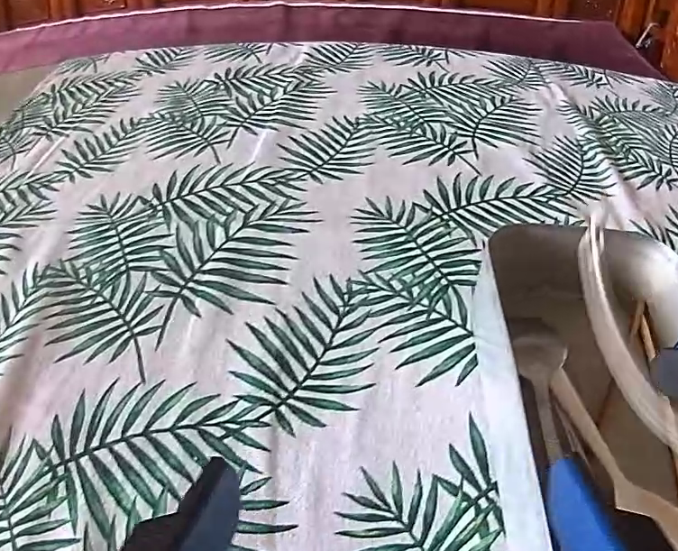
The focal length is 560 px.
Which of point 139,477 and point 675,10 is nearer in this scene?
point 139,477

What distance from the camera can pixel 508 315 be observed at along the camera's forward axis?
0.31 m

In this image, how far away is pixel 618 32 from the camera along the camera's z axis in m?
1.09

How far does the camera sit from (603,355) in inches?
11.49

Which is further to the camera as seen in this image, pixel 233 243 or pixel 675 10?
pixel 675 10

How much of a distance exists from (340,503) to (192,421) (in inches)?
3.36

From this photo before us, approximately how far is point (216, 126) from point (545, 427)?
0.38m

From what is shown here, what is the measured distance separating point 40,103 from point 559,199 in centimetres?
54.6

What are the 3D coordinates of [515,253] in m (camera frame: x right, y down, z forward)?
(0.099, -0.013, 0.301)

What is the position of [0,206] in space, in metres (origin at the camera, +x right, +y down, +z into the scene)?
(-0.285, -0.063, 0.402)

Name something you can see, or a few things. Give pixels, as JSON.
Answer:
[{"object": "white spoon", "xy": [623, 357]}]

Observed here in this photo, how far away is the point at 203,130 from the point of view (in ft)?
1.55

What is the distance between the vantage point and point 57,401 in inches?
10.65

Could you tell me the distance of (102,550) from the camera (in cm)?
21.3

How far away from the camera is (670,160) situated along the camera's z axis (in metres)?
0.47

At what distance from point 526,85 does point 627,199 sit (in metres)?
0.22

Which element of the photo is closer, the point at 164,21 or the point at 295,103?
the point at 295,103

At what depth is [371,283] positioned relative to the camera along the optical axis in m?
0.34
